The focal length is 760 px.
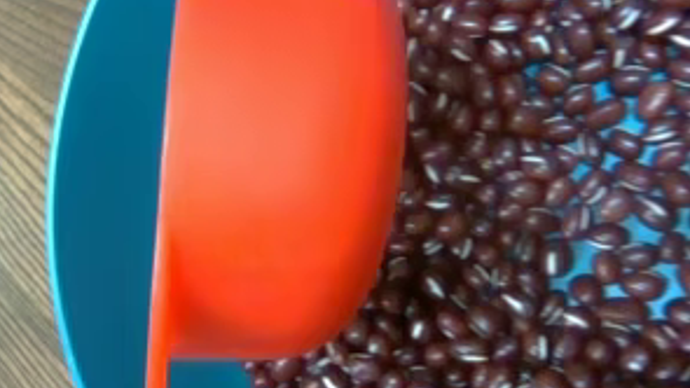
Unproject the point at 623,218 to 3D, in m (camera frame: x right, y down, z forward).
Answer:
(0.054, 0.006, 0.167)

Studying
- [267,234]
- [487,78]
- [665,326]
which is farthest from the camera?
[487,78]

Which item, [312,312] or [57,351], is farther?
[57,351]

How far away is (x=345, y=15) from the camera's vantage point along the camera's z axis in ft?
0.309

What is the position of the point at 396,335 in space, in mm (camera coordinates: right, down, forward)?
(11, 32, 172)

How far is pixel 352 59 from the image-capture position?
92mm

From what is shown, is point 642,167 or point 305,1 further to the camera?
point 642,167

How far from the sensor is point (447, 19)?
18.4cm

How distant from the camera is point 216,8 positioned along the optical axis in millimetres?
88

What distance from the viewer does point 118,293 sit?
0.164m

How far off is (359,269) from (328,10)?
1.22 inches

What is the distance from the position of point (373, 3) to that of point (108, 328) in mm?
97

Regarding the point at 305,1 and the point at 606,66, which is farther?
the point at 606,66

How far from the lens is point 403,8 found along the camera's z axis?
19.0 centimetres

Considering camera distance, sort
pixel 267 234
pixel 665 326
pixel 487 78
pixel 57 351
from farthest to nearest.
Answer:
pixel 57 351, pixel 487 78, pixel 665 326, pixel 267 234

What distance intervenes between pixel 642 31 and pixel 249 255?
0.112 meters

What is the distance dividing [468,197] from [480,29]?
3.7cm

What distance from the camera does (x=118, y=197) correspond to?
0.168 metres

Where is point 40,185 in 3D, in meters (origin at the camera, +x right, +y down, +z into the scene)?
(-0.127, -0.004, 0.304)

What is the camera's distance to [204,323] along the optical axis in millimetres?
91

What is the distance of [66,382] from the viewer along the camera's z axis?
0.934ft
